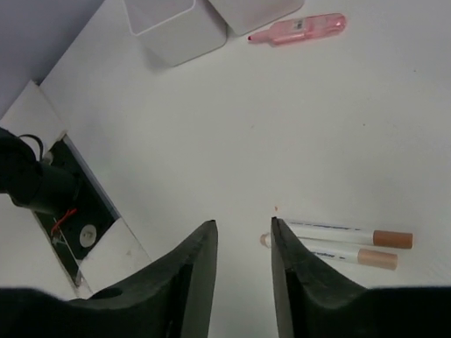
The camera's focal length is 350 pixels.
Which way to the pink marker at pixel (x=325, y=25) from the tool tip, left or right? right
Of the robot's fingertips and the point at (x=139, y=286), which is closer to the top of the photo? the robot's fingertips
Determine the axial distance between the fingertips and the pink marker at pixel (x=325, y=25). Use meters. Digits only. 0.283
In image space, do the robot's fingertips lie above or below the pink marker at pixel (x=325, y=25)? below
